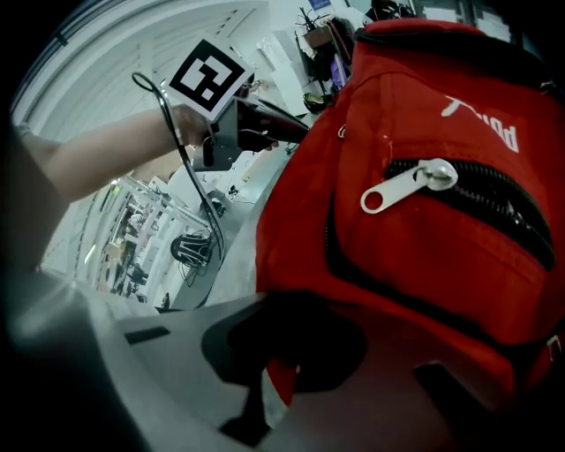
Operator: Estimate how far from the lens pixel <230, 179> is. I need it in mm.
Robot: 2741 mm
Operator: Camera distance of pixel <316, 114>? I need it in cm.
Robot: 193.2 cm
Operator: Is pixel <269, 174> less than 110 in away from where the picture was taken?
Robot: yes
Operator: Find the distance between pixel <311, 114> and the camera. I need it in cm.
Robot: 202.9 cm
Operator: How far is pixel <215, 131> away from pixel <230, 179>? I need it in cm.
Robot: 298.9 cm
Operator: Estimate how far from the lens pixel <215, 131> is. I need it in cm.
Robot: 13.9 cm
